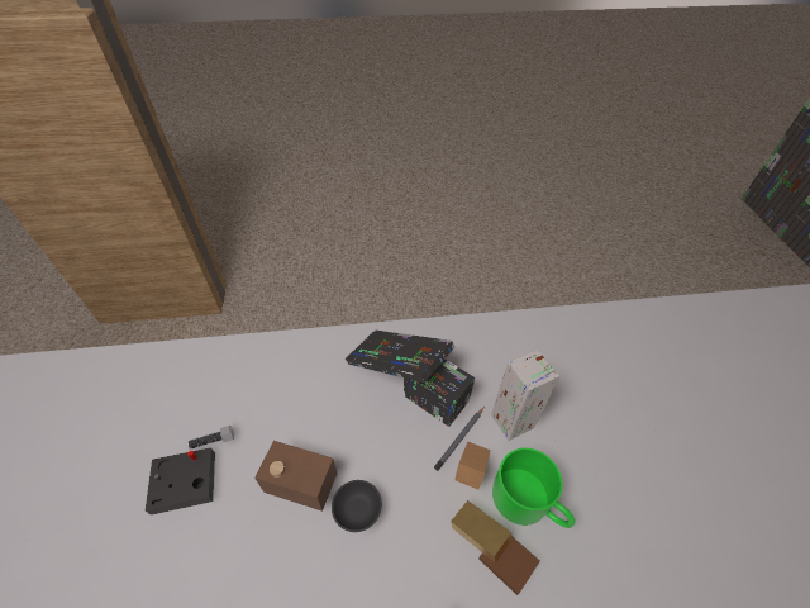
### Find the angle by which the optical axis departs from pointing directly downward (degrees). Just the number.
41

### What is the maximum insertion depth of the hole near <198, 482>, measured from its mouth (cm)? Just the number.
1.9

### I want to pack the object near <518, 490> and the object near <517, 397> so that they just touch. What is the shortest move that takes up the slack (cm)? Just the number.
4.5

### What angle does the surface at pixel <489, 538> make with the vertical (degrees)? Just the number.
75

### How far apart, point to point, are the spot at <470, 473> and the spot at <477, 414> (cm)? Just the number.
13.1

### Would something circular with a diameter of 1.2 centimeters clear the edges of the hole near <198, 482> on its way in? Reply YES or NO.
YES

